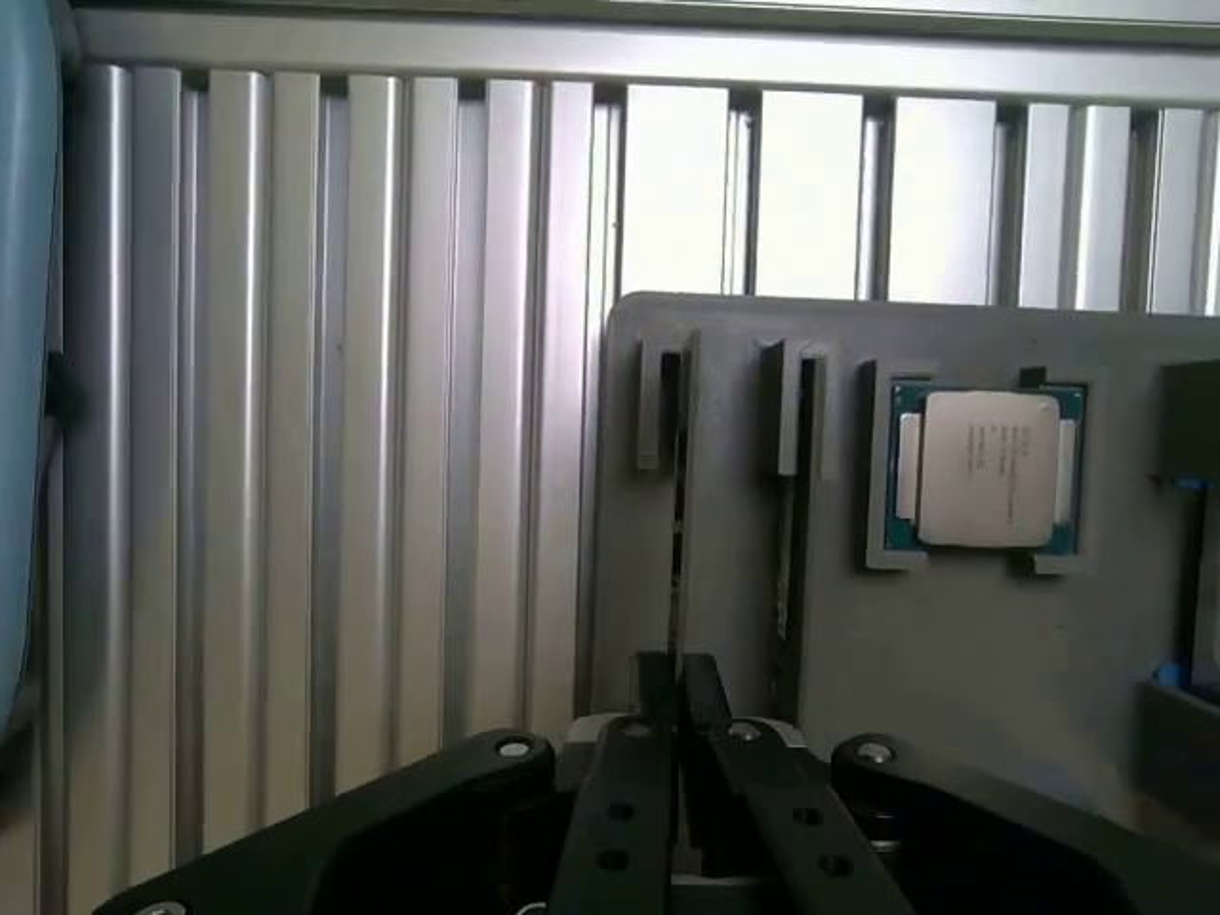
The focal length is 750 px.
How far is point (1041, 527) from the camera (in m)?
0.203
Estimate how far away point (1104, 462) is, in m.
0.216
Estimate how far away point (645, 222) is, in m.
0.220
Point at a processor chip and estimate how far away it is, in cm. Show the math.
Position in the image: (988, 456)
Endpoints: (986, 546), (993, 391)
Apparent size = √((993 - 986)² + (546 - 391)²) = 155 px
True size ≈ 4.2 cm
Depth = focal length × true size / apparent size = 750 × 4.2 / 155 = 20.3 cm
